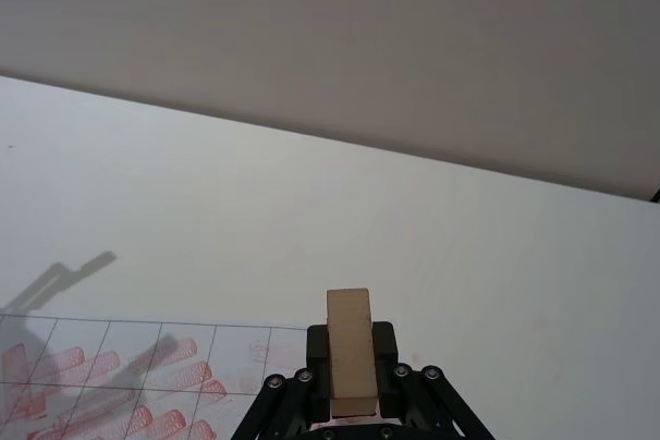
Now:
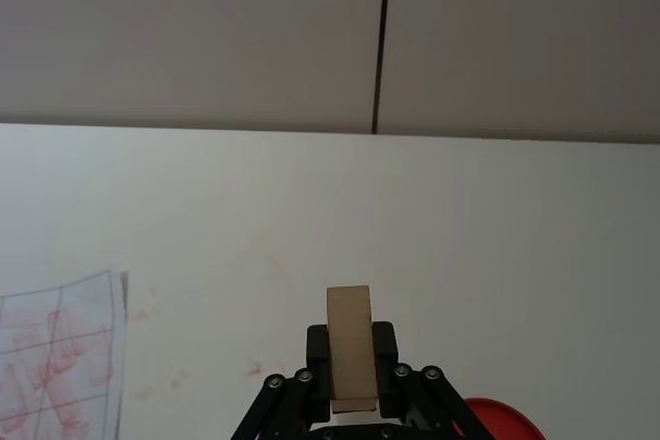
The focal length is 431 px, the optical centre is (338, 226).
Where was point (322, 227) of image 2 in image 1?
[611, 319]
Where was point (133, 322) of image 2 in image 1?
hidden
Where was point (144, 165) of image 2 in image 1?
[391, 196]
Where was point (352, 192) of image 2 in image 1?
[646, 279]
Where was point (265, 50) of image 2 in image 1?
[568, 91]
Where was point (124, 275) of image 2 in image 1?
hidden
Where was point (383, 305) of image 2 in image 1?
out of view
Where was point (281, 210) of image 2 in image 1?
[557, 285]
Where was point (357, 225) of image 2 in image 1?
[658, 327]
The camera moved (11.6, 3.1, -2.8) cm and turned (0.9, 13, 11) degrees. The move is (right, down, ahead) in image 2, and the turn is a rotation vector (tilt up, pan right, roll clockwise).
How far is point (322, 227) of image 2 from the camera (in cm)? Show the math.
Match in image 1: (611, 319)
Lens distortion: small
Without the rotation = (611, 319) rotated by (-0.9, -13, -11) degrees = (502, 276)
Shift in x = 502 - 322 = 180 px
Pixels from centre = 502 - 338 = 164 px
Depth = (focal length * move right - pixels from centre * move ahead) / shift = (431 * 11.6 - 164 * (-2.8)) / 180 = (4999.6 - (-459.2)) / 180 = 5458.8 / 180 = 30.3 cm
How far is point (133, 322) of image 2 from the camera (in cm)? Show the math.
Match in image 1: hidden, so can't triangulate
Estimated depth ≈ 25.4 cm
